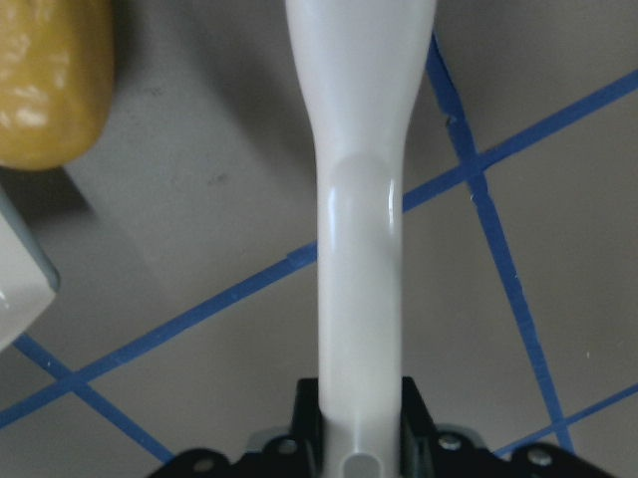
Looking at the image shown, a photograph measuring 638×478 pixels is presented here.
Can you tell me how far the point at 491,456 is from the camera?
0.111 m

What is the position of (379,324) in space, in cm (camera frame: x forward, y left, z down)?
(12.4, -1.5, 2.4)

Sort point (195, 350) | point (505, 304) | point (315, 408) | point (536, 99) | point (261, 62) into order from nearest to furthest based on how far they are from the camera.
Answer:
1. point (315, 408)
2. point (261, 62)
3. point (536, 99)
4. point (195, 350)
5. point (505, 304)

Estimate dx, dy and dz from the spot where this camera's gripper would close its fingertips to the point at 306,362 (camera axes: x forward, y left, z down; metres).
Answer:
(0.116, 0.022, 0.016)

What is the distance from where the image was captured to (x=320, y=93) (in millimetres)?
118

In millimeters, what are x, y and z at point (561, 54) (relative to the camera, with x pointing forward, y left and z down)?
(212, -110, -84)

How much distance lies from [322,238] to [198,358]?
6.48 inches

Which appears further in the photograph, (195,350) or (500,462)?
(195,350)

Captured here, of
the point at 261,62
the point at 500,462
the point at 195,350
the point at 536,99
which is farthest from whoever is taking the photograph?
the point at 195,350

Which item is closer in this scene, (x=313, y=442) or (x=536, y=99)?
(x=313, y=442)

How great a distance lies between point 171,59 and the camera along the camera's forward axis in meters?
0.183

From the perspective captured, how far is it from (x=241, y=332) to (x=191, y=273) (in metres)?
0.047

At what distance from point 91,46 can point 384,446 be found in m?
0.149

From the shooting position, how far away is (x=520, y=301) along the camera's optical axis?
0.918 ft

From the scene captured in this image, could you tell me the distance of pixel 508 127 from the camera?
0.226 meters

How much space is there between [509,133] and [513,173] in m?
0.022

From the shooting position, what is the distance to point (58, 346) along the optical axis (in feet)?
0.787

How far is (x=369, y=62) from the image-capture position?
0.367 ft

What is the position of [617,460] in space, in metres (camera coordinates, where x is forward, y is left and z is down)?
(0.400, -0.256, 0.197)

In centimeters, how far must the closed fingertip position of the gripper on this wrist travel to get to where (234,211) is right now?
10.8

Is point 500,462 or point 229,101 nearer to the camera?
point 500,462

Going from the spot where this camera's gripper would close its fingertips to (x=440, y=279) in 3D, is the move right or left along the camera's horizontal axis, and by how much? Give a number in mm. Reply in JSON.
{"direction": "right", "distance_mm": 55}

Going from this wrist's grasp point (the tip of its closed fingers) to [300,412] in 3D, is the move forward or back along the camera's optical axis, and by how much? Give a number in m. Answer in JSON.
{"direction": "back", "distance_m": 0.027}

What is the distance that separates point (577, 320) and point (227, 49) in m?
0.266

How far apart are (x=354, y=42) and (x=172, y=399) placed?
23.6 cm

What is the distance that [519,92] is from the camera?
0.218m

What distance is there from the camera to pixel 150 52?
0.180m
